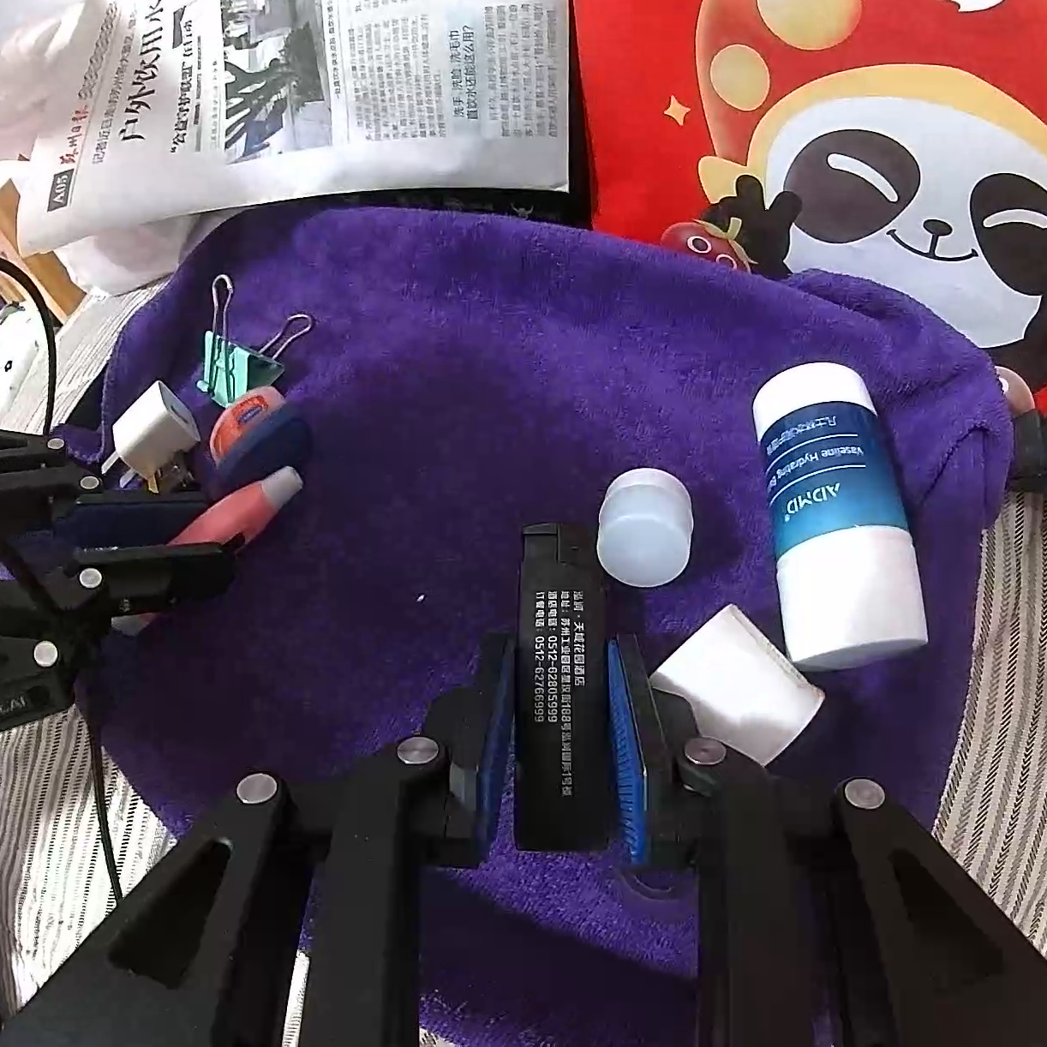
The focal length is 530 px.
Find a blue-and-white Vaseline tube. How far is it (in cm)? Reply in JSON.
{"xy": [834, 517], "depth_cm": 10.5}
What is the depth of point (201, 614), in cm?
14.1
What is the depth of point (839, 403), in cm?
11.6
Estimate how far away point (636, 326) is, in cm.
16.2
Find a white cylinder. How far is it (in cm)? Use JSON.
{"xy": [739, 688], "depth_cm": 9.7}
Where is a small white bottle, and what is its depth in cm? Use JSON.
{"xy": [645, 534], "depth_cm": 12.0}
